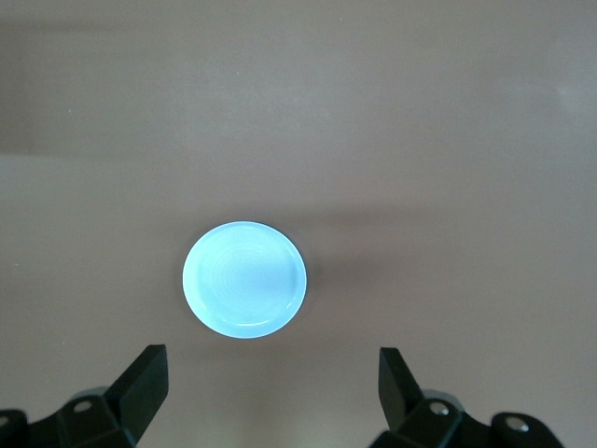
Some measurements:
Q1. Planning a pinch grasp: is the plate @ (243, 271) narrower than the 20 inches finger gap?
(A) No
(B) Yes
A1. (B) Yes

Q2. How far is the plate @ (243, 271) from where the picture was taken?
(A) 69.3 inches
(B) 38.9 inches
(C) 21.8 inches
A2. (C) 21.8 inches

